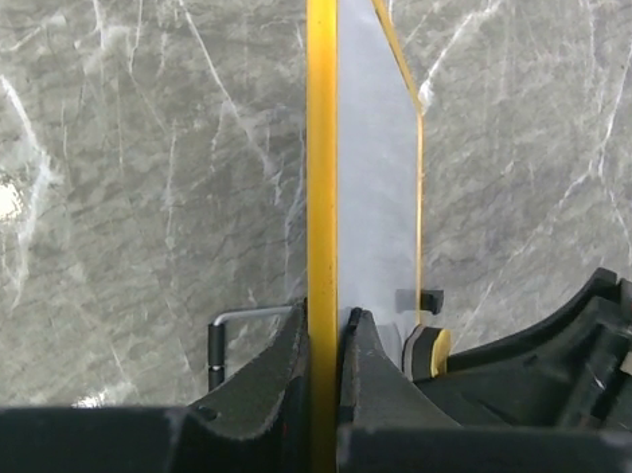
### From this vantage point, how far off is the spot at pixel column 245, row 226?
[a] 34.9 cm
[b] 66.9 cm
[a]

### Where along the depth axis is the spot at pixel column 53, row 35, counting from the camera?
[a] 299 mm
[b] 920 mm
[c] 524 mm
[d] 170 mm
[a]

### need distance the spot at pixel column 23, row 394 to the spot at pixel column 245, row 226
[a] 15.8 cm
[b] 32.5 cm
[a]

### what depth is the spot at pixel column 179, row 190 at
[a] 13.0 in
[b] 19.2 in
[a]

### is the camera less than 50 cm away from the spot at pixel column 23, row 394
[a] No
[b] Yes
[b]

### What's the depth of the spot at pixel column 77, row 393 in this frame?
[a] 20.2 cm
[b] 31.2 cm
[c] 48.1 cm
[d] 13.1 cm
[b]

